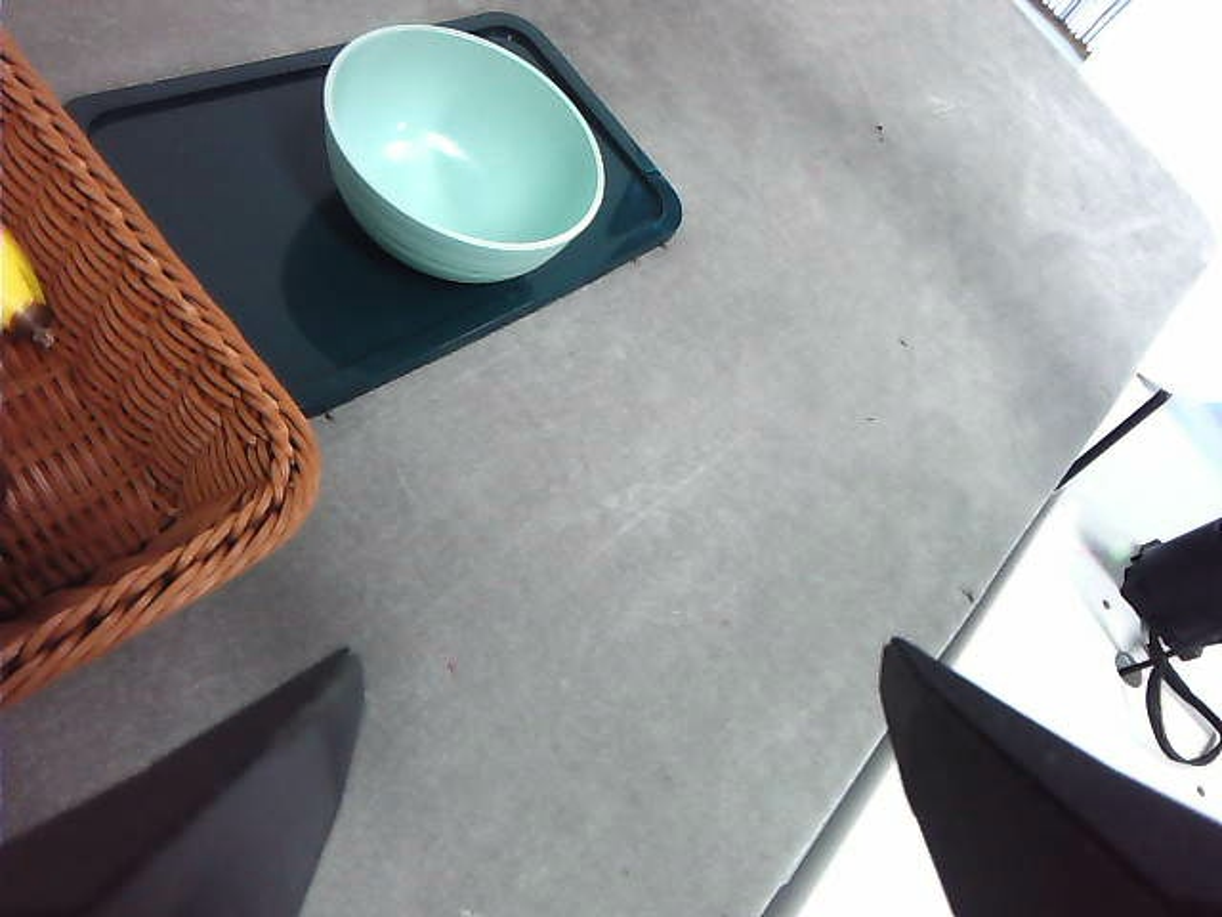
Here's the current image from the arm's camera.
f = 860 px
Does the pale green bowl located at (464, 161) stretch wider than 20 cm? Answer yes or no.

No

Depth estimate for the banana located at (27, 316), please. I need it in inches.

10.6 in

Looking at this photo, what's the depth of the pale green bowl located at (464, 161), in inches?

16.8 in

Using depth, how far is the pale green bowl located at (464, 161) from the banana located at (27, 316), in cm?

21.6 cm

